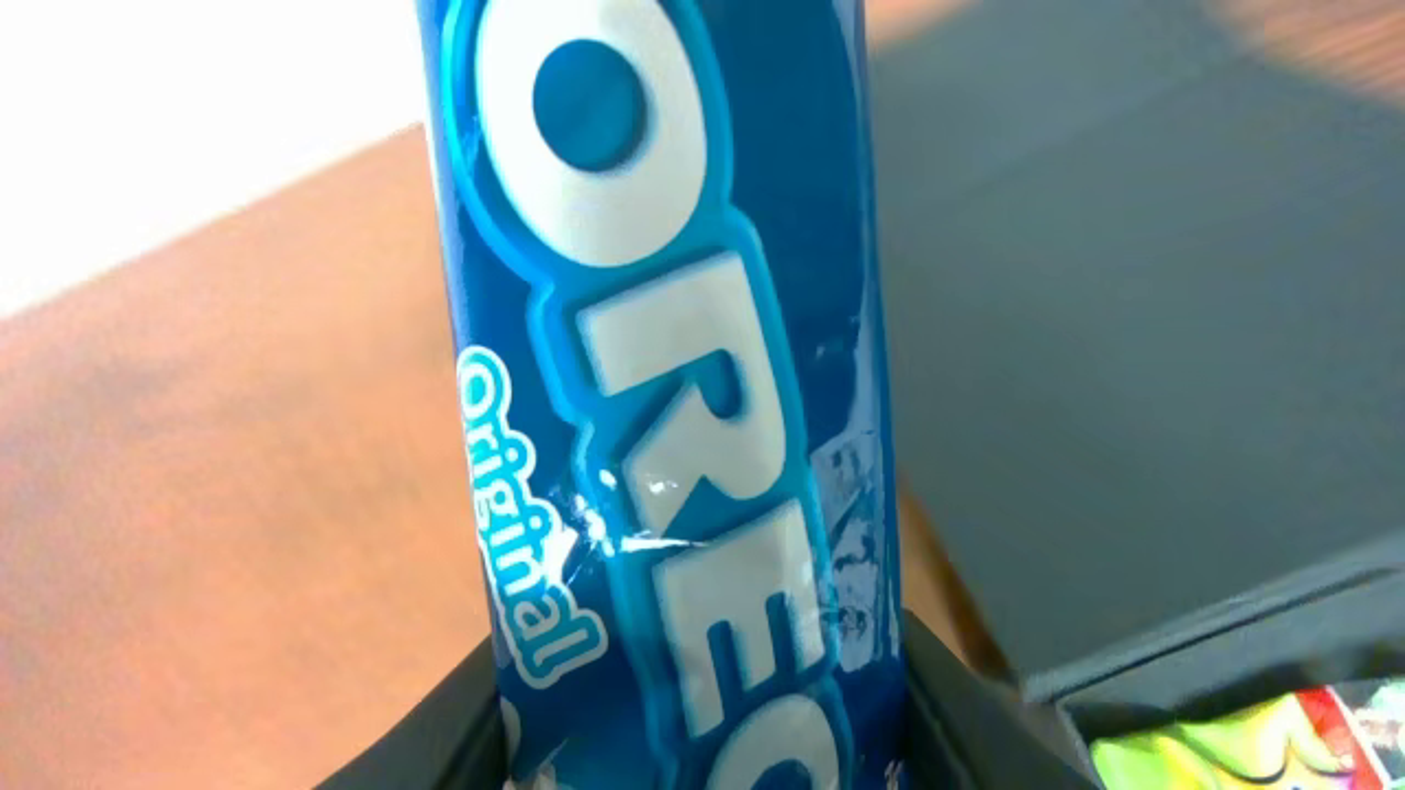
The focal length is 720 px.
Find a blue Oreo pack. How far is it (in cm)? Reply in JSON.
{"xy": [650, 121], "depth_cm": 6.3}
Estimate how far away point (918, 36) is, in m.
0.313
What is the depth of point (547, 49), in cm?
6.1
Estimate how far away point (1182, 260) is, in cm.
22.2
